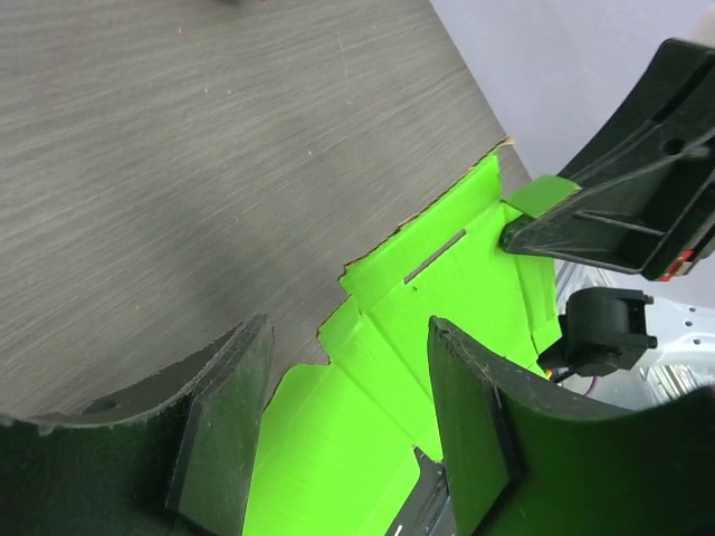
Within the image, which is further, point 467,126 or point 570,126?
point 570,126

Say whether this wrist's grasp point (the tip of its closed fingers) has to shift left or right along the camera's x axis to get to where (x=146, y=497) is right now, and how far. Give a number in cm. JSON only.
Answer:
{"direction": "left", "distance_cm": 2.7}

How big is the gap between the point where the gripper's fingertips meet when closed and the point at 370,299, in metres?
0.024

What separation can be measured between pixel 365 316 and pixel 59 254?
0.227 meters

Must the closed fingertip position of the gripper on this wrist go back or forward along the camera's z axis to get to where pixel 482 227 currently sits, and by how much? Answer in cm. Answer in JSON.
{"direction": "forward", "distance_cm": 4.1}

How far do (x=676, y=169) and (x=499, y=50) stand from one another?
548 millimetres

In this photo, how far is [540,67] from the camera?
64.2cm

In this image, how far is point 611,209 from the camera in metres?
0.206

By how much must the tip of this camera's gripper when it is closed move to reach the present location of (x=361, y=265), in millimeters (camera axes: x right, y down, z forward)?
(4, -20, 11)

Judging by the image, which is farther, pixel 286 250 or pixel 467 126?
pixel 467 126

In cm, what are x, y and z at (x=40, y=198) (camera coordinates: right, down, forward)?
(-20.8, -4.7, 28.4)

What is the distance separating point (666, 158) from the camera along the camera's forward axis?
0.184m

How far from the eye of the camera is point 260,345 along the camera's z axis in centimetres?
13.0

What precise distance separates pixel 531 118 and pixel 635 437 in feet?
2.405

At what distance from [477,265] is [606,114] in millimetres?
566

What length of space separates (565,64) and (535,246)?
546mm

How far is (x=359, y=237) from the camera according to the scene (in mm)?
443

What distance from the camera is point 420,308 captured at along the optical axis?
0.191 metres

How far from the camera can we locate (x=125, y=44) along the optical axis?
1.131 ft

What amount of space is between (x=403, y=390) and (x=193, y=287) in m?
0.193

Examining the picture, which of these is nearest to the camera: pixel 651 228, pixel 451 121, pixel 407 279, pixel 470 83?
pixel 407 279

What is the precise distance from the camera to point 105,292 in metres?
0.293

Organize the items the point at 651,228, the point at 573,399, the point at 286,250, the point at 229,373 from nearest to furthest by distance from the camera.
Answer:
1. the point at 573,399
2. the point at 229,373
3. the point at 651,228
4. the point at 286,250

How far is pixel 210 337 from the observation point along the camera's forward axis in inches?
12.92

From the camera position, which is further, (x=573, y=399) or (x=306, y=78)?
(x=306, y=78)

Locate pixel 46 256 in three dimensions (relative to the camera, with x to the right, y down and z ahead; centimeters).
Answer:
(-20.0, -0.9, 27.8)

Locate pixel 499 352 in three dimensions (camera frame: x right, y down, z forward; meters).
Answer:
(0.082, 0.048, 0.254)
